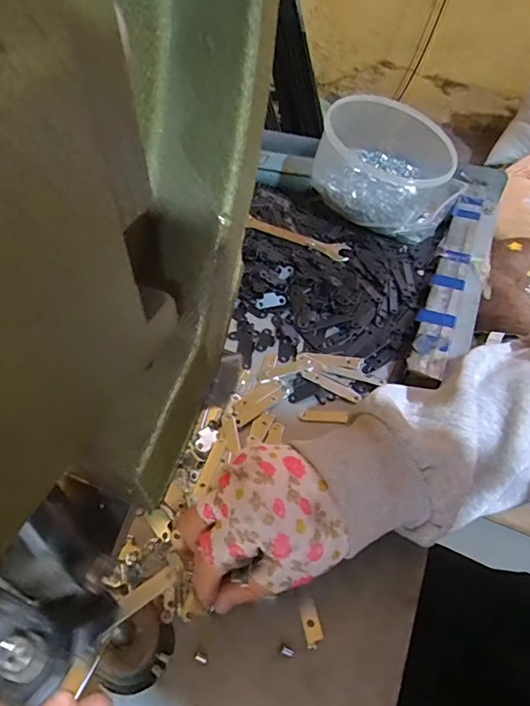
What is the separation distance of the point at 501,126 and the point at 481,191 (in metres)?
2.313

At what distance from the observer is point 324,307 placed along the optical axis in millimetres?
469

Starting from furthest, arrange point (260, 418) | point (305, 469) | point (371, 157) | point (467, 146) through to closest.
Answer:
point (467, 146)
point (371, 157)
point (260, 418)
point (305, 469)

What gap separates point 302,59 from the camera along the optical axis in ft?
5.496

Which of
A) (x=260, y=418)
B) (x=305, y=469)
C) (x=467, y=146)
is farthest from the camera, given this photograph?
(x=467, y=146)

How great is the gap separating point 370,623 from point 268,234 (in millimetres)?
391

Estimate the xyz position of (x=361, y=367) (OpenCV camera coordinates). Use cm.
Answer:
(8.4, 1.3, 42.5)

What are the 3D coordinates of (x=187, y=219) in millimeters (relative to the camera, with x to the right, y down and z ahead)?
(-23, -40, 146)

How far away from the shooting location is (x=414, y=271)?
1.683 feet

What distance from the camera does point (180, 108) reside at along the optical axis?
14.1 centimetres

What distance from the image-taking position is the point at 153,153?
145 mm

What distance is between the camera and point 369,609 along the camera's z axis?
297mm

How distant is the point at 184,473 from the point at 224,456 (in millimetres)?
31

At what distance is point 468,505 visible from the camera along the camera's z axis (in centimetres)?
29.1

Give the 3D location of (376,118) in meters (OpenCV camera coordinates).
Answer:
(0.132, -0.278, 0.584)

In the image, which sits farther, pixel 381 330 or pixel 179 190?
pixel 381 330

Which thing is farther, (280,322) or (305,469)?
(280,322)

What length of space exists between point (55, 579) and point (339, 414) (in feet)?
0.867

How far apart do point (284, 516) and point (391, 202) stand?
411 mm

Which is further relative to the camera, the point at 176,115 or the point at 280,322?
the point at 280,322

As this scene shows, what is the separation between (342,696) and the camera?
264 mm

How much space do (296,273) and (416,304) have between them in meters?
0.122

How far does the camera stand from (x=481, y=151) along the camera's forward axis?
2535 millimetres
